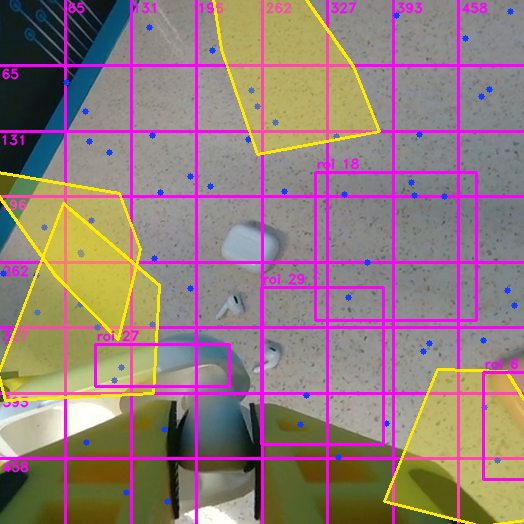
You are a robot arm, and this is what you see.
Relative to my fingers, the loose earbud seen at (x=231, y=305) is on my right.
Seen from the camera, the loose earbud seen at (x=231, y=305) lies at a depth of 43.5 centimeters.
